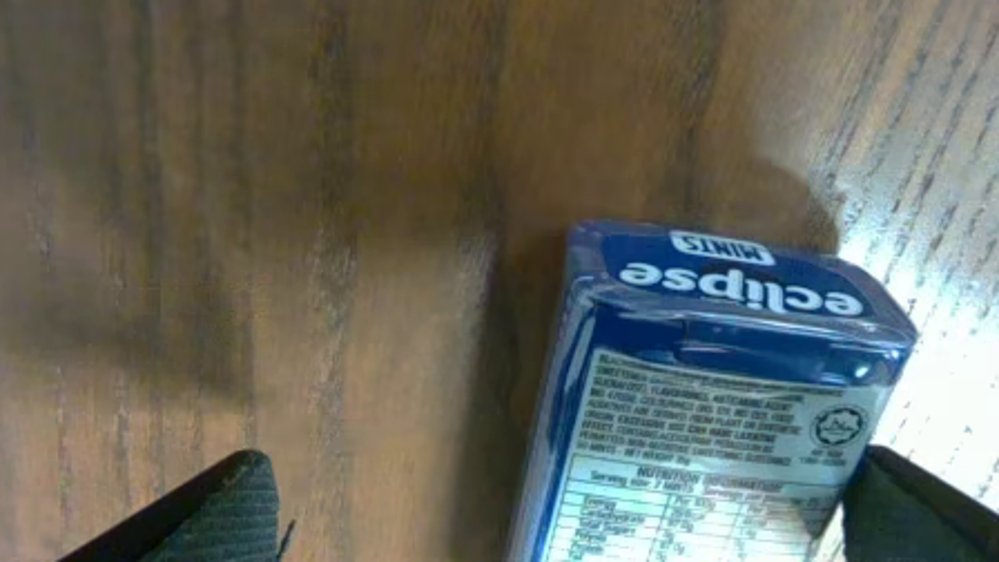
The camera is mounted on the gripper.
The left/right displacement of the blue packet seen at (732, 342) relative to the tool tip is 2 centimetres right.
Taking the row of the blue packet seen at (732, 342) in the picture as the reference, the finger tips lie below it.
